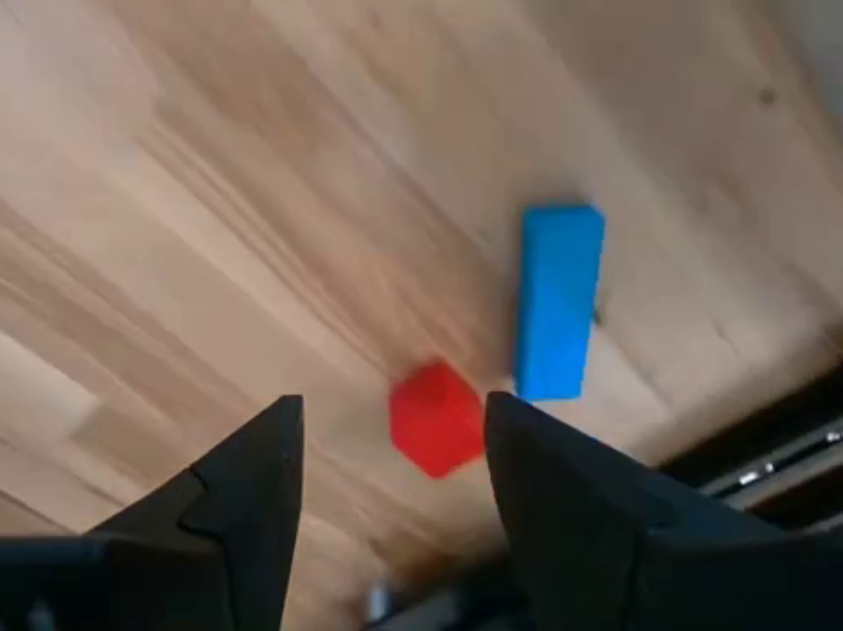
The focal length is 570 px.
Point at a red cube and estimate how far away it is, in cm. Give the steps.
Pixel: (436, 418)
Endpoints: (400, 381), (473, 460)
Span in pixels = √((473 - 400)² + (460 - 381)²) = 108 px
True span ≈ 4.3 cm
Depth = focal length × true span / span in pixels = 570 × 4.3 / 108 = 22.7 cm
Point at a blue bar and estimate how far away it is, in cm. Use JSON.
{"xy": [559, 300], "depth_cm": 20.8}
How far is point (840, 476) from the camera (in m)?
0.242
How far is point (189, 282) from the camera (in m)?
0.223
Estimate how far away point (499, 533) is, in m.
0.293
